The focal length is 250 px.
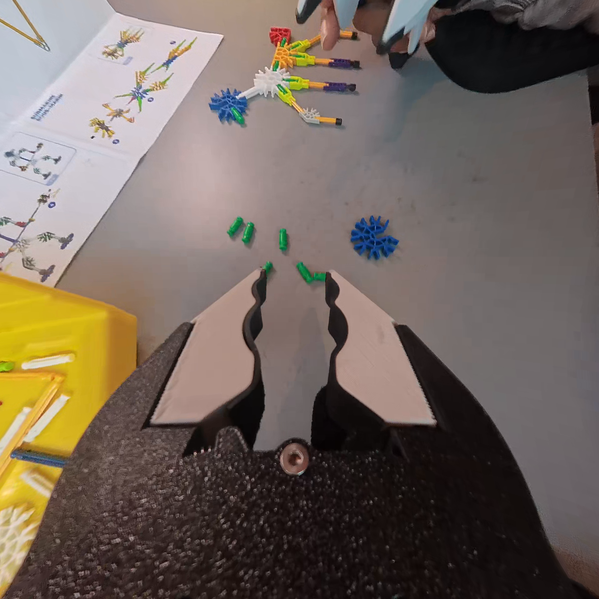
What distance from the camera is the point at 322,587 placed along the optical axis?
37 millimetres

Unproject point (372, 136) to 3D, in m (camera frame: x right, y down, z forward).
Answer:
(0.069, -0.155, 0.239)

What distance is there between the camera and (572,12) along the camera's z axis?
0.738 ft

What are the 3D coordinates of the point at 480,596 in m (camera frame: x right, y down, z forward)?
(0.026, 0.043, 0.037)

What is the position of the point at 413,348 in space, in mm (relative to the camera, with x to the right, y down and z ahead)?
(39, 17, 85)

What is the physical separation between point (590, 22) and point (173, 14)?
43.9 centimetres

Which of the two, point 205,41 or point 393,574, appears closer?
point 393,574

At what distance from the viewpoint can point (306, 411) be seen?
0.171m

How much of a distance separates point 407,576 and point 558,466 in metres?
0.196

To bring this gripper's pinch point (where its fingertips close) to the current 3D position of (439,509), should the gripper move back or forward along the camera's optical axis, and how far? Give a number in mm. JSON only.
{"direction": "back", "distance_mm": 107}

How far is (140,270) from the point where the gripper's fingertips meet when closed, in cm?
14.2

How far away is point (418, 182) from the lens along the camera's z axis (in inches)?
8.74

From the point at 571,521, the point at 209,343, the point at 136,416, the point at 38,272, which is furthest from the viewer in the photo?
the point at 38,272

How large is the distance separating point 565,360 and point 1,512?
0.374 meters

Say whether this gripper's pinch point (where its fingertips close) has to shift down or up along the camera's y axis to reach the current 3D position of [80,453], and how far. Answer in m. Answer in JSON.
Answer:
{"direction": "down", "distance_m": 0.049}

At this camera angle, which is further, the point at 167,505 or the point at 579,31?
the point at 579,31

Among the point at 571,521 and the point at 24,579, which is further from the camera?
the point at 571,521

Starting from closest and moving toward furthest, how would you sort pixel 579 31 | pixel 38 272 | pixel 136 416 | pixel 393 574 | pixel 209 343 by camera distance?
1. pixel 393 574
2. pixel 136 416
3. pixel 209 343
4. pixel 38 272
5. pixel 579 31

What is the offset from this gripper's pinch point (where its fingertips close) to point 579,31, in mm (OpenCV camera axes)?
(270, -243, 89)

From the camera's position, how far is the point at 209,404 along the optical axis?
0.218 feet

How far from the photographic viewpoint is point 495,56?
238 millimetres

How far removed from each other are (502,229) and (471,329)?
92 mm

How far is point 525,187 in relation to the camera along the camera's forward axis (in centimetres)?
21.6

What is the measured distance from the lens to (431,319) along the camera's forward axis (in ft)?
0.612

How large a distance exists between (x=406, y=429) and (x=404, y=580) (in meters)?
0.028

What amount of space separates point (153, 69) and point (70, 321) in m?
0.299

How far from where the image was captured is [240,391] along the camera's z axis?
0.230 feet
